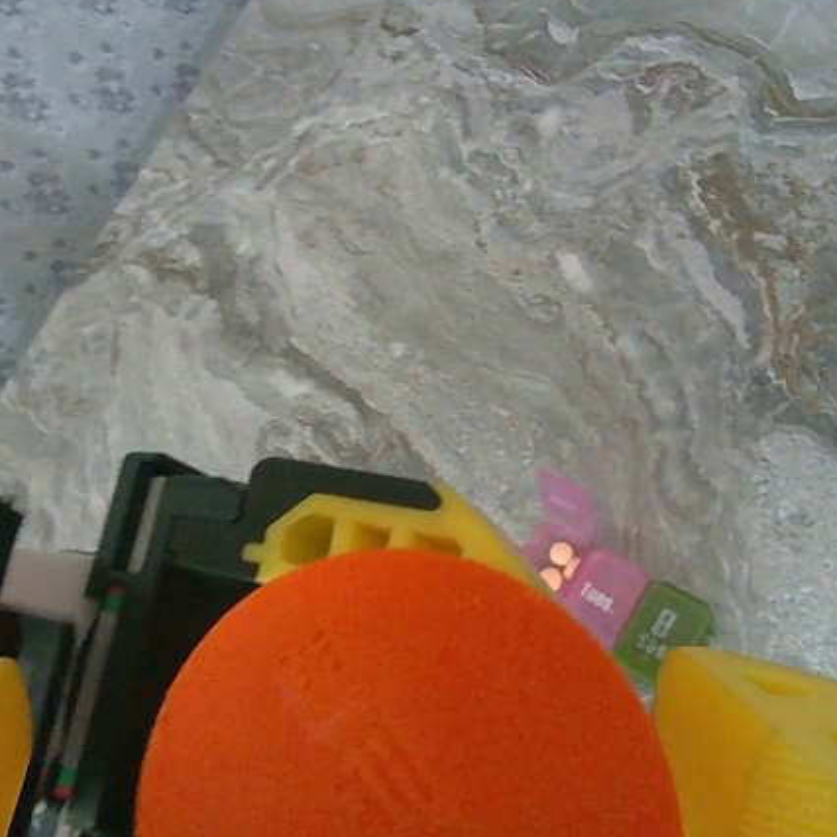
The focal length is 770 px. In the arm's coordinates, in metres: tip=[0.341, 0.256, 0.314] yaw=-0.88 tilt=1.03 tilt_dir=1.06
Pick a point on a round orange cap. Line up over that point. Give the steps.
Round orange cap: at (409, 733)
Spot straight below the gripper: (341, 690)
Gap right in the image ≈ 0.018 m
Gap up in the image ≈ -0.007 m
Image right, in the arm's axes = (cos(yaw), sin(yaw)) = (cos(-0.88), sin(-0.88)) = (0.637, -0.771)
Image up, in the arm's axes = (-sin(yaw), cos(yaw)) = (0.771, 0.637)
Move = gap right × image right + gap up × image up = 0.018 × (0.637, -0.771) + (-0.007) × (0.771, 0.637) = (0.006, -0.018) m
New position = tip + move = (0.341, 0.256) + (0.006, -0.018) = (0.347, 0.238) m
Distance to move = √(0.006² + (-0.018)²) = 0.019 m
Lined up to begin with (within 0.02 m)? 0.019 < 0.02, so yes
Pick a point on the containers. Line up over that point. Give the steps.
Containers: at (606, 598)
Spot straight below the gripper: (341, 690)
Gap right in the image ≈ -0.023 m, after correcting for the viewing angle (in raw pixels, the point is right of the landing spot)
Gap up in the image ≈ 0.066 m
Image right, in the arm's axes = (cos(yaw), sin(yaw)) = (cos(-0.88), sin(-0.88)) = (0.637, -0.771)
Image up, in the arm's axes = (-sin(yaw), cos(yaw)) = (0.771, 0.637)
Move = gap right × image right + gap up × image up = -0.023 × (0.637, -0.771) + 0.066 × (0.771, 0.637) = (0.036, 0.060) m
New position = tip + move = (0.341, 0.256) + (0.036, 0.060) = (0.377, 0.316) m
Distance to move = √(0.036² + 0.060²) = 0.070 m
Lined up to begin with (within 0.02 m)? 0.070 ≥ 0.02, so no
